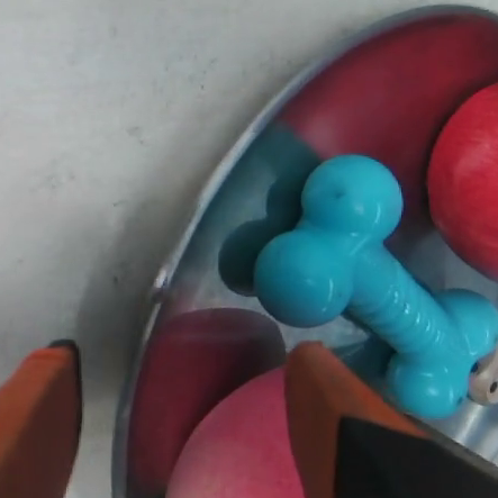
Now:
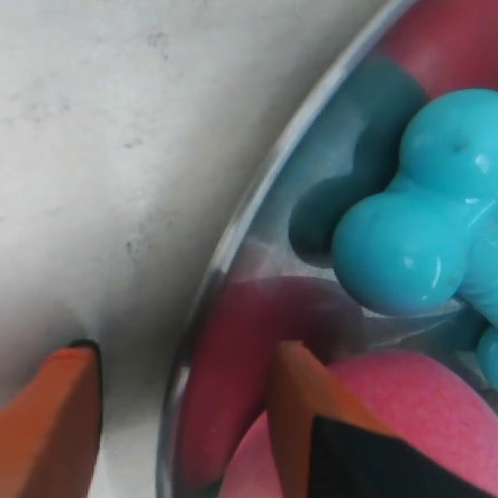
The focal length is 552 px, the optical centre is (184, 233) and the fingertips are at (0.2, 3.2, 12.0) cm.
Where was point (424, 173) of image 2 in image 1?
[317, 215]
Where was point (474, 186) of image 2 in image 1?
[354, 222]
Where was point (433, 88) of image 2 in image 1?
[323, 154]
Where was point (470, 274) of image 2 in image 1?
[359, 294]
